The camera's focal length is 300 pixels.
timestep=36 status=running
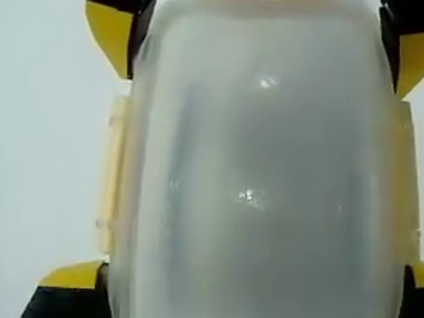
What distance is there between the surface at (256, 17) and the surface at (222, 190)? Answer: 8.8 cm.
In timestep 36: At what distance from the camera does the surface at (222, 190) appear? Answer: 13.1 cm.
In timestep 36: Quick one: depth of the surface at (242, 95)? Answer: 13.8 cm.
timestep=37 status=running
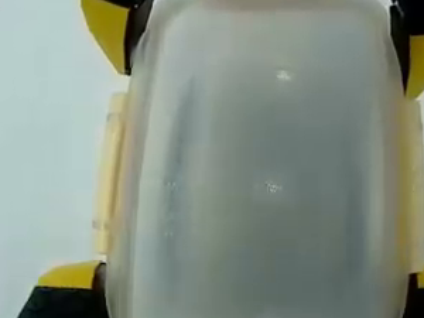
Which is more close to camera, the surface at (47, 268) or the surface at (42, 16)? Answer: The surface at (47, 268).
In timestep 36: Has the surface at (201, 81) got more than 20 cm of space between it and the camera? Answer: No.
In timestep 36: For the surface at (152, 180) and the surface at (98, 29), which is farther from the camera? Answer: The surface at (152, 180).
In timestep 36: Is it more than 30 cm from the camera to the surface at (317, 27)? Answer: No.
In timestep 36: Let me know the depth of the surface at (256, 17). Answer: 14.1 cm.
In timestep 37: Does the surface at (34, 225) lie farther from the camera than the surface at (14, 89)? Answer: No.
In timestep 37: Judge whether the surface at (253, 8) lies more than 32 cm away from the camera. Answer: No.
